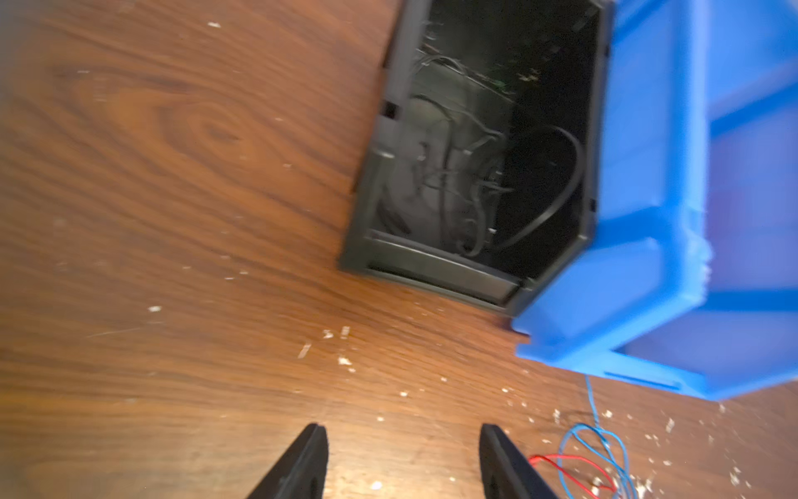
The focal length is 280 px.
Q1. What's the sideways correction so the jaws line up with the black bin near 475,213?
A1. 58 millimetres to the right.

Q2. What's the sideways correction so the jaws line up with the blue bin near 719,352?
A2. 222 millimetres to the right.

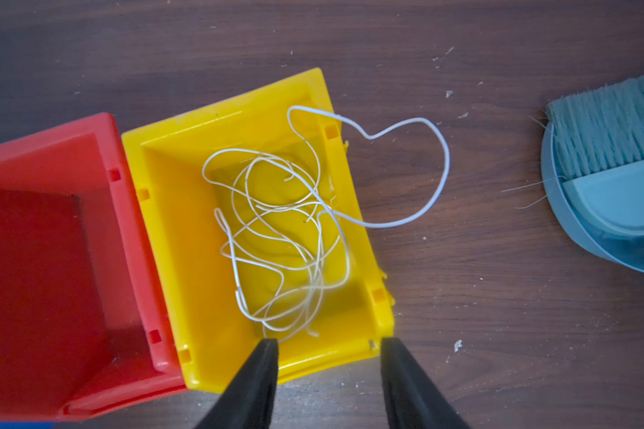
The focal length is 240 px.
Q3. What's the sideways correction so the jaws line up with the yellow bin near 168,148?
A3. 95 millimetres to the left.

